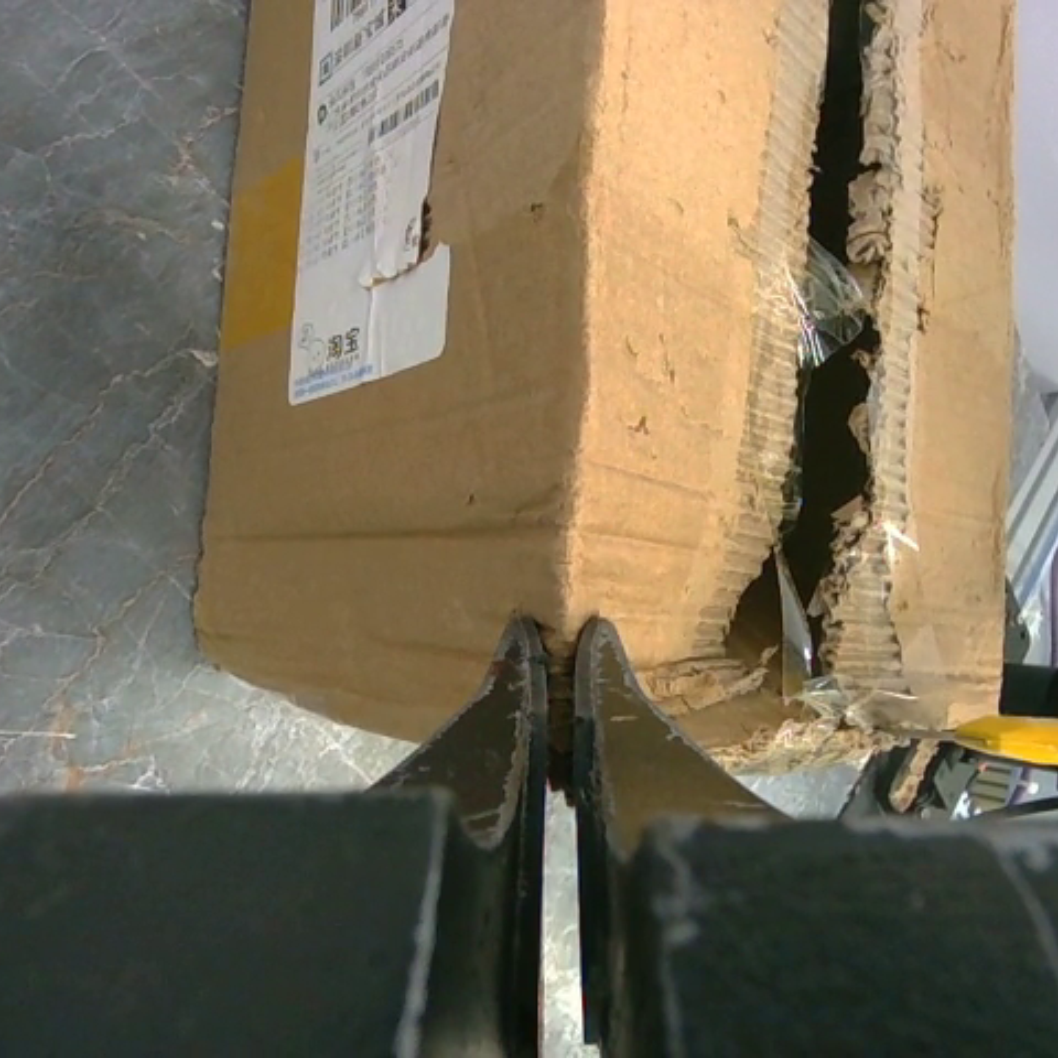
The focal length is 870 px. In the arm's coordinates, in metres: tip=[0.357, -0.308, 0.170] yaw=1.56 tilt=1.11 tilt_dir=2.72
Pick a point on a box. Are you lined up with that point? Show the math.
Box: pixel (523, 219)
Going straight down, the gripper lands at: (257, 631)
Offset right in the image: about -0.012 m, ignoring height (the point only appears right of the landing spot because of the viewpoint)
Offset up in the image: about 0.071 m
Image right, in the arm's axes = (cos(yaw), sin(yaw)) = (cos(1.56), sin(1.56)) = (0.011, 1.000)
Image up, in the arm's axes = (-sin(yaw), cos(yaw)) = (-1.000, 0.011)
Move = offset right * image right + offset up * image up = -0.012 * (0.011, 1.000) + 0.071 * (-1.000, 0.011) = (-0.071, -0.011) m
Goal = tip + move = (0.357, -0.308) + (-0.071, -0.011) = (0.286, -0.319) m
Distance to move = sqrt((-0.071)^2 + (-0.011)^2) = 0.072 m
Lined up (within 0.02 m)? 0.072 >= 0.02, so no
